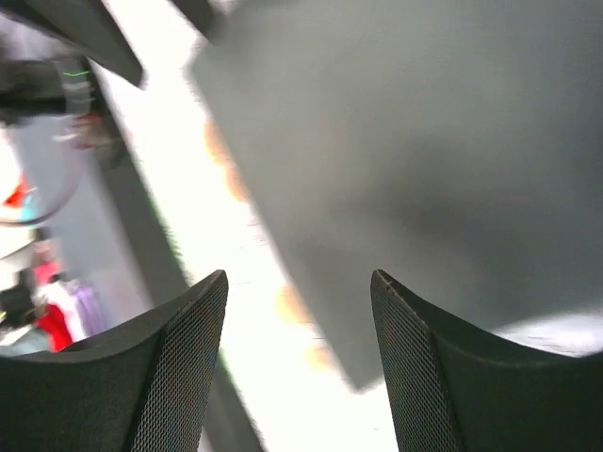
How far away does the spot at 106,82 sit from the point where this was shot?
about 0.395 metres
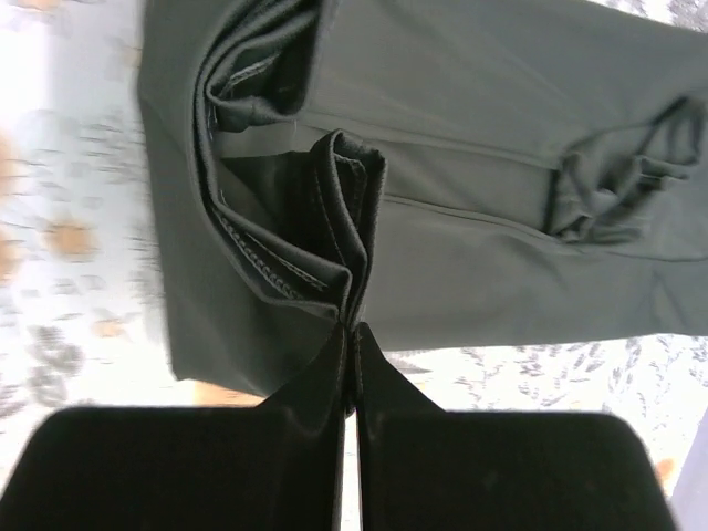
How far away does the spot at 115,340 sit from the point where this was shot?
about 0.225 metres
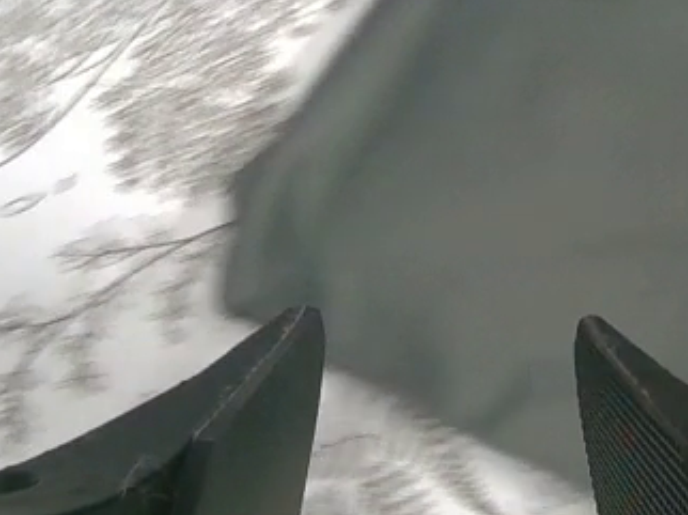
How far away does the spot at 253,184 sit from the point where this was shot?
about 0.227 metres
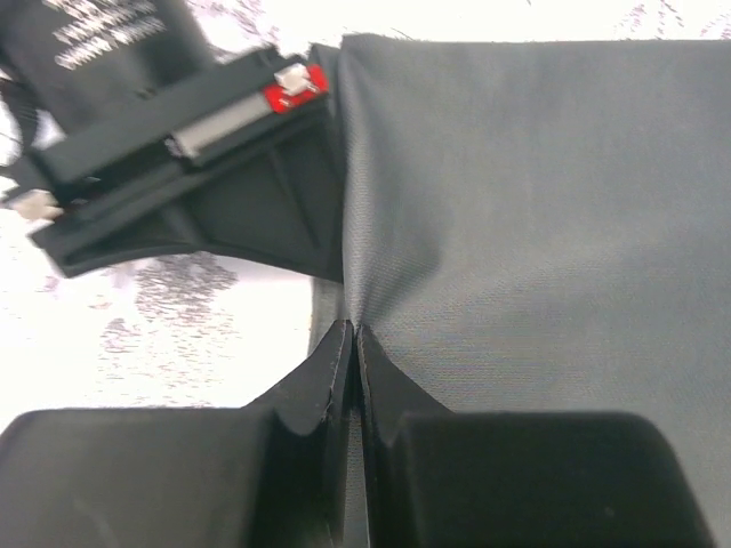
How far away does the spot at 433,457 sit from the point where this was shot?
about 0.032 metres
